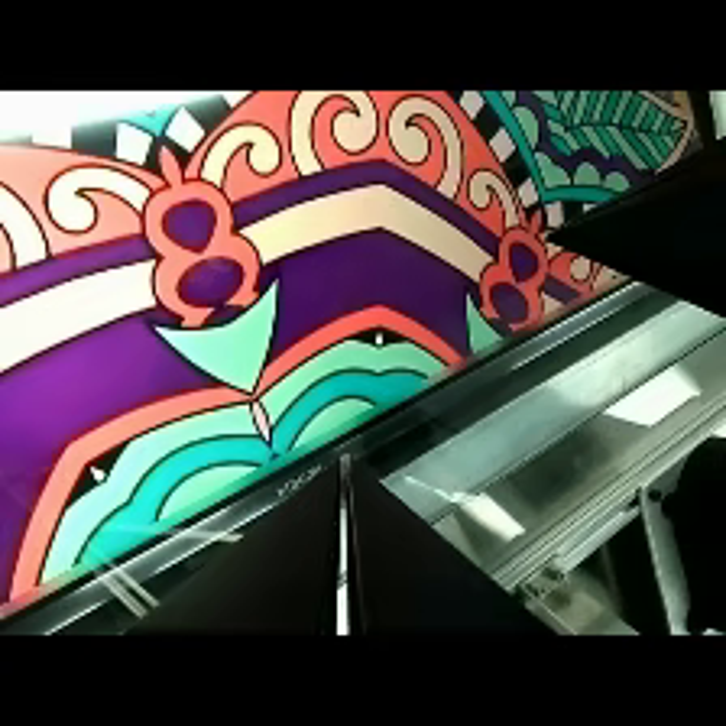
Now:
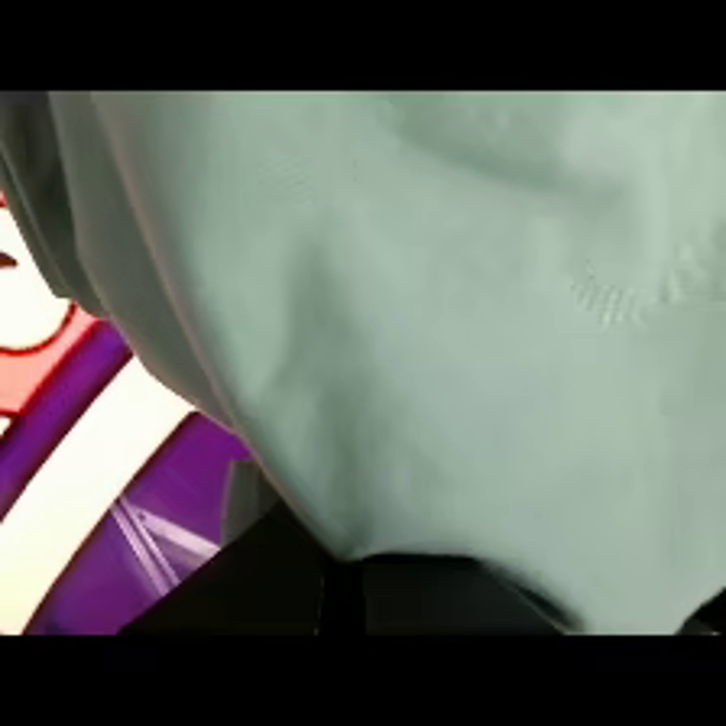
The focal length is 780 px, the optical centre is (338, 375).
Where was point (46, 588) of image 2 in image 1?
out of view
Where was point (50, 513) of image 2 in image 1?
out of view
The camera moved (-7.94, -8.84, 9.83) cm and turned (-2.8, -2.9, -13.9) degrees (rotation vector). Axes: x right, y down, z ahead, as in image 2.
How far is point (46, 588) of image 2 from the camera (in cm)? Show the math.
In image 1: out of view, so can't triangulate
Depth by eye ~ 21.0 cm
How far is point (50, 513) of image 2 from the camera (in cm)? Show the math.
In image 1: out of view, so can't triangulate
Depth by eye ~ 20.5 cm
